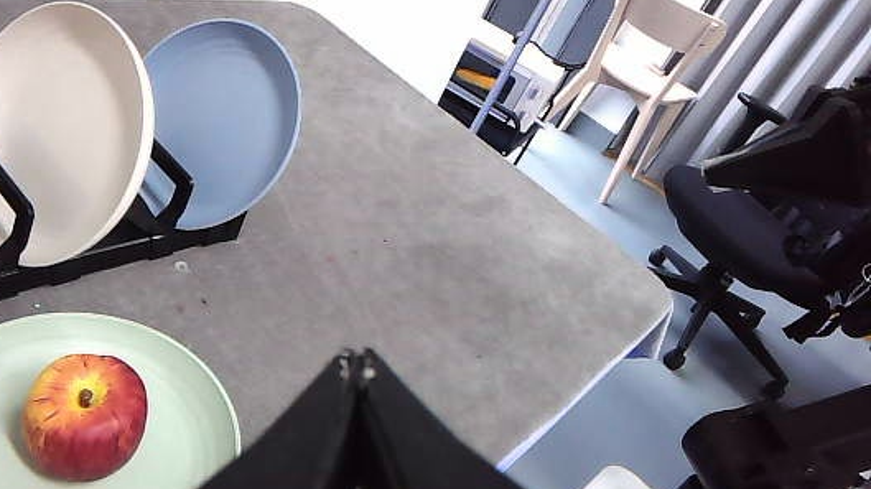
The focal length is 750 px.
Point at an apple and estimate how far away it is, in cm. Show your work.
Location: (86, 404)
Edge pixels: (83, 354), (83, 479)
Span in pixels = 479 - 354 = 125 px
True span ≈ 7.2 cm
Distance = focal length × true span / span in pixels = 750 × 7.2 / 125 = 43.2 cm
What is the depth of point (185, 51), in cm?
69.3
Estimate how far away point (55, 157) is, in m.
0.58
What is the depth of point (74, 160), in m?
0.58
